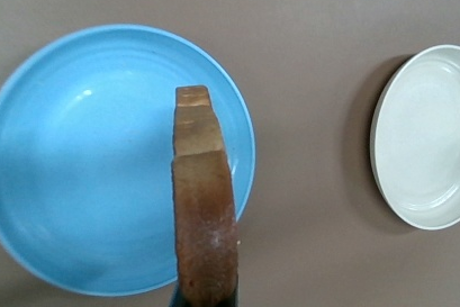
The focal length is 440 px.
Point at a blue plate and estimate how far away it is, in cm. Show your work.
Location: (74, 157)
Opposite edges: (13, 256), (212, 60)
Size in the image = √((212 − 13)² + (256 − 60)²) = 279 px
True size ≈ 20.0 cm
Depth = focal length × true size / size in the image = 440 × 20.0 / 279 = 31.5 cm
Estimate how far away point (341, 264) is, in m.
0.45
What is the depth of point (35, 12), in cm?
30.3
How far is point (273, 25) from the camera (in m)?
0.39
